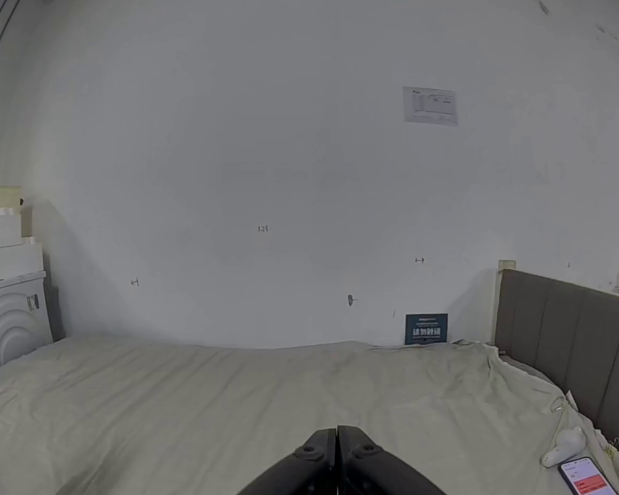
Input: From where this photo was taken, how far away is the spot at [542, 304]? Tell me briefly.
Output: I'd estimate 26.9 inches.
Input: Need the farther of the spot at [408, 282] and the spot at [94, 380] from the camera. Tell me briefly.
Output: The spot at [408, 282] is more distant.
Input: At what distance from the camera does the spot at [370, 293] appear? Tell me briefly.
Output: 44.8 inches from the camera.
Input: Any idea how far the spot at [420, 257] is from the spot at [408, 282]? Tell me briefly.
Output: They're about 4.2 inches apart.
